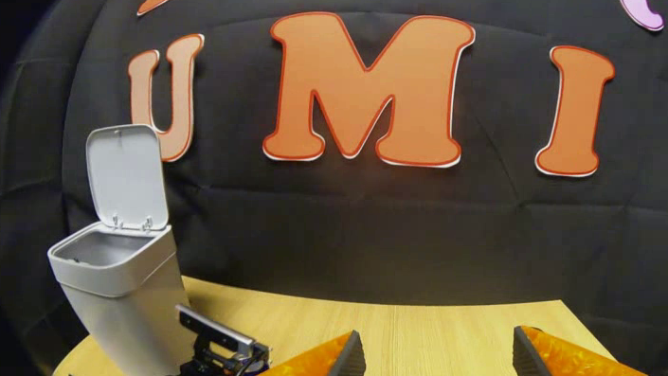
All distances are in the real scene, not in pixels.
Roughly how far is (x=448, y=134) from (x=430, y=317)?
19.68 inches

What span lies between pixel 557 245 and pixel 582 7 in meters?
0.733

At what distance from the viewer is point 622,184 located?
52.3 centimetres

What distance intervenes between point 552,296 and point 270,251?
784 millimetres

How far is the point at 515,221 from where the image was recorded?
609 mm

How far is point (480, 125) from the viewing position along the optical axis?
568 mm

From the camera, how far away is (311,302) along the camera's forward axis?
75.3 centimetres

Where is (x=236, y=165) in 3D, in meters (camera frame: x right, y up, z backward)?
(-0.219, 0.056, -0.650)

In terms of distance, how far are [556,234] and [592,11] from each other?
0.693m

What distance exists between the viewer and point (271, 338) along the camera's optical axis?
0.608 meters

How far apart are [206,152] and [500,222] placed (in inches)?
27.53

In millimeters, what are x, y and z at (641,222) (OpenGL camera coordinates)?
(853, -105, -525)

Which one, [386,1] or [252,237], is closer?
[386,1]

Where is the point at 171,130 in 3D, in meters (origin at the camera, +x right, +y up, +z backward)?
(-0.416, 0.159, -0.669)

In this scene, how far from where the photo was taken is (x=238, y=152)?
637mm

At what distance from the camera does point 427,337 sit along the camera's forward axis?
1.941 feet

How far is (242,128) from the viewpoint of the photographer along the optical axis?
0.624 meters

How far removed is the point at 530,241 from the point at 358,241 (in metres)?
0.420

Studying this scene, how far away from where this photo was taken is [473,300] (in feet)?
2.245
